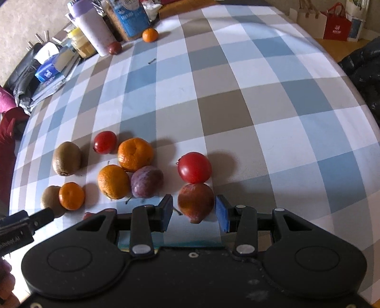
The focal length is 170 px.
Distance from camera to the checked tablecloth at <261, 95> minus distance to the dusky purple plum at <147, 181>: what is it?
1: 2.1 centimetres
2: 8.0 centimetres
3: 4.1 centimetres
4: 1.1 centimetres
3
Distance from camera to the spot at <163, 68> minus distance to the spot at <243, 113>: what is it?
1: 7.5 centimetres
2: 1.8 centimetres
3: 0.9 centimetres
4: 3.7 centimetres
1
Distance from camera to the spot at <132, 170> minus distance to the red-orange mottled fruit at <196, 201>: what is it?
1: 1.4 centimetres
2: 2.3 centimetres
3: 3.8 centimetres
3
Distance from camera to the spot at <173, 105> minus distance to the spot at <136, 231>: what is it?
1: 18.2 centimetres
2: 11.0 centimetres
1
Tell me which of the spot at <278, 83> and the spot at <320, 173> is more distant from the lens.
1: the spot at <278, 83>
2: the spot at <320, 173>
1
